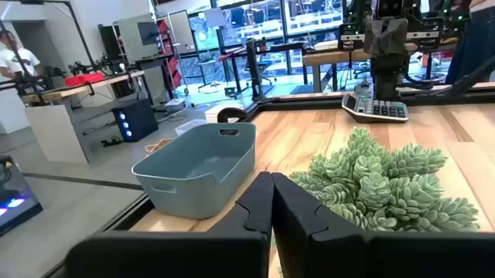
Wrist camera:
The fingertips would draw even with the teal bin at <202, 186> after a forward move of 0.181 m.
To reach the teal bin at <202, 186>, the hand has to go left.
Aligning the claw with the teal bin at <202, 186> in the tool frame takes 0.071 m left and 0.106 m down.
